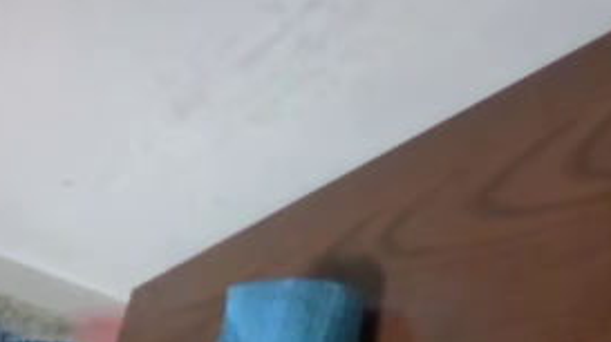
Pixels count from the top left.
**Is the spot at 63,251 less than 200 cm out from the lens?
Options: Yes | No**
Yes

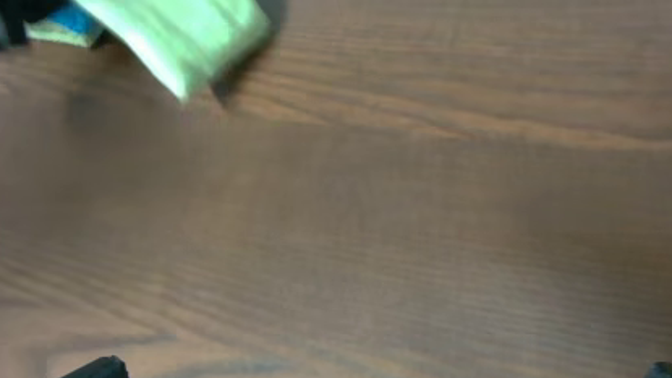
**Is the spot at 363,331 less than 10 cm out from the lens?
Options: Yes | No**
No

